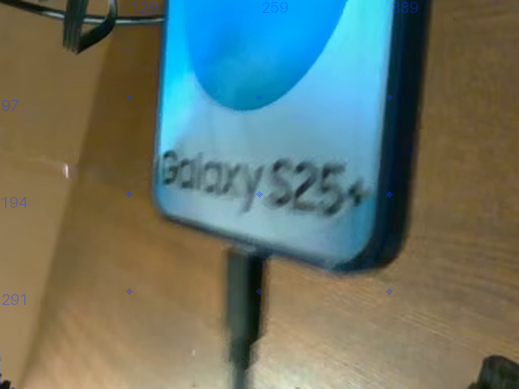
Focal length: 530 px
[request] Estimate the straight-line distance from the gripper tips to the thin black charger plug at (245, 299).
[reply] 2.4 cm
